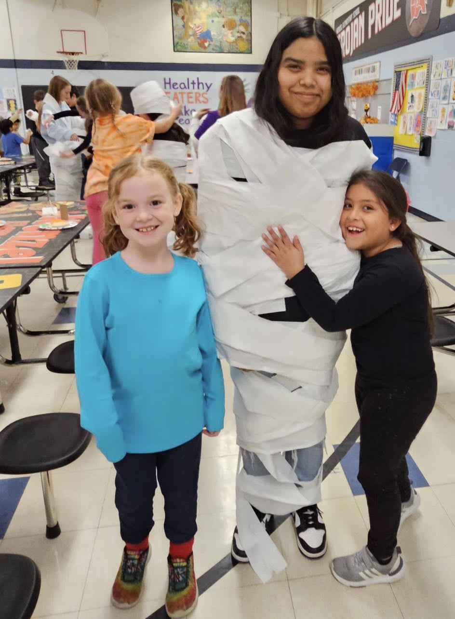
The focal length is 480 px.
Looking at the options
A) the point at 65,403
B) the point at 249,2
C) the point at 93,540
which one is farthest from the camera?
the point at 249,2

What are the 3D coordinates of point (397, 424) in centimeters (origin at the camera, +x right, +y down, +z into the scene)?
(42, 28, 117)

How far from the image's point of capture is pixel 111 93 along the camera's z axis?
2.91 metres

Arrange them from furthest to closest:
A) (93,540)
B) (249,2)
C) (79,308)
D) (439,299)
(249,2) → (439,299) → (93,540) → (79,308)

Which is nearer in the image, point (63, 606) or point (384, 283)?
point (384, 283)

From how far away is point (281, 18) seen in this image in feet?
32.3

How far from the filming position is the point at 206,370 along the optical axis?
1227 mm

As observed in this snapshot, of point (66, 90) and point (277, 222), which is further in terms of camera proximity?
point (66, 90)

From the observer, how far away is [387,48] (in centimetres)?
658

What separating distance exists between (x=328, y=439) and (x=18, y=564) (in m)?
1.35

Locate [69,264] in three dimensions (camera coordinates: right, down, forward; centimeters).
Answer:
(-142, -40, 431)

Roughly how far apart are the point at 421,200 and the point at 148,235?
5.77m

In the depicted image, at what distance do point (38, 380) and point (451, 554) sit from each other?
2010mm

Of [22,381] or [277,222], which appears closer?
[277,222]

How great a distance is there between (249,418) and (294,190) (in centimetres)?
61

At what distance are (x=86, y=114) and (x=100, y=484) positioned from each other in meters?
3.42

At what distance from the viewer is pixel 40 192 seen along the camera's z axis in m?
7.52

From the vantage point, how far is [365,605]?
131cm

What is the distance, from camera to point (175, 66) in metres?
9.74

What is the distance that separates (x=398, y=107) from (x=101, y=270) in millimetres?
6491

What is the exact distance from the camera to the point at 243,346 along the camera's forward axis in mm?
1195

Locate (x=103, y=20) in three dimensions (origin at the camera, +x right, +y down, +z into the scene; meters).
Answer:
(-2.41, -5.62, 9.34)

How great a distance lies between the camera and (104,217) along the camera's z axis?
3.78ft
